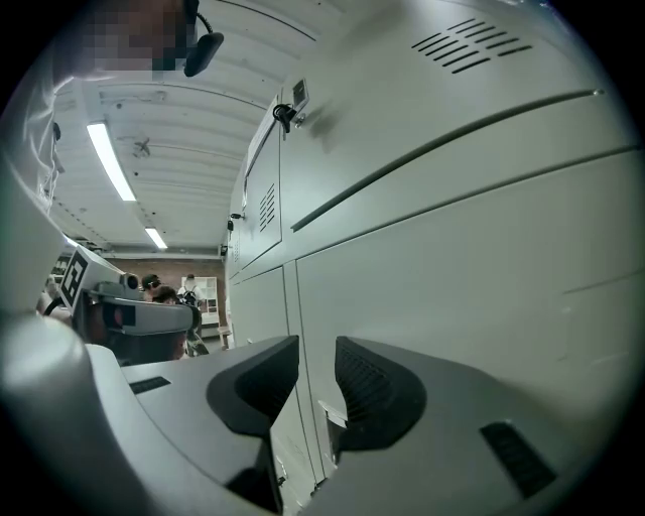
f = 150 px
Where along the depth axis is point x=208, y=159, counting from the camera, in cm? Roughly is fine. 136 centimeters
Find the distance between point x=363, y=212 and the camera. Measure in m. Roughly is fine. 0.09 meters
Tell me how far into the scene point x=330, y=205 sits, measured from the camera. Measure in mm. 115 millimeters
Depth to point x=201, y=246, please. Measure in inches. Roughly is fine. 149 inches
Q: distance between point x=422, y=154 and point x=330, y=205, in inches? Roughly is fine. 3 inches
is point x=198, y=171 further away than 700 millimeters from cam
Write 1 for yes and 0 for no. 1
